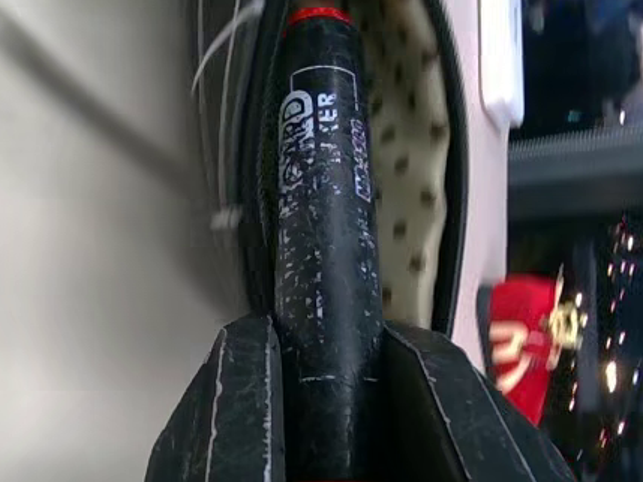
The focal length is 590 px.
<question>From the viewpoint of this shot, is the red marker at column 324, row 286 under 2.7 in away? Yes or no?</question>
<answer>No</answer>
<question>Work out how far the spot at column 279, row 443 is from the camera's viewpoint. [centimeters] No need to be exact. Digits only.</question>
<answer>6</answer>
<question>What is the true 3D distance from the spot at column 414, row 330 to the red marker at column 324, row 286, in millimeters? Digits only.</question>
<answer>16</answer>
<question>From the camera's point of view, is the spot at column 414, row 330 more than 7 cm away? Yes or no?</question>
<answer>Yes</answer>
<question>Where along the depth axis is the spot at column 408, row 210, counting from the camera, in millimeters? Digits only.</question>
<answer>143</answer>
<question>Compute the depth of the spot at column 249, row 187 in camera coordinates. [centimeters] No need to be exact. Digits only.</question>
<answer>12</answer>
